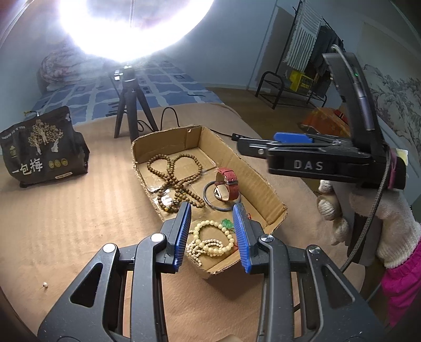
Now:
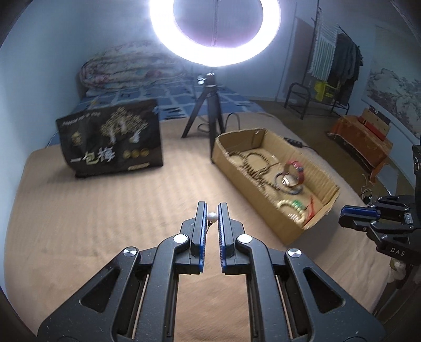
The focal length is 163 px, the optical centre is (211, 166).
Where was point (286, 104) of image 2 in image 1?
[257, 93]
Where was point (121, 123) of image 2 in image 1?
[41, 134]
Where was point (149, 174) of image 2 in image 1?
[72, 183]
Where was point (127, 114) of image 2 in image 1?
[44, 125]
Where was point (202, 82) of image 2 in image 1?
[119, 77]
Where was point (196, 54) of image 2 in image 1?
[107, 47]
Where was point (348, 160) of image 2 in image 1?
hidden
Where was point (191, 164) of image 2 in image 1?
[112, 171]
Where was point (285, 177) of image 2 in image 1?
[218, 189]
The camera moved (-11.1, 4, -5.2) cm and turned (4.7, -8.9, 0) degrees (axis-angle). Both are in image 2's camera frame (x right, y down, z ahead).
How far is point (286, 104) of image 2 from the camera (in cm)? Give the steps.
Same point in image 1: (257, 93)
Lens distortion: too large to triangulate
Depth ≈ 181.4 cm
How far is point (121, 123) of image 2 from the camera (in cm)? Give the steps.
Same point in image 1: (41, 134)
Lens distortion: too large to triangulate
Depth ≈ 27.0 cm
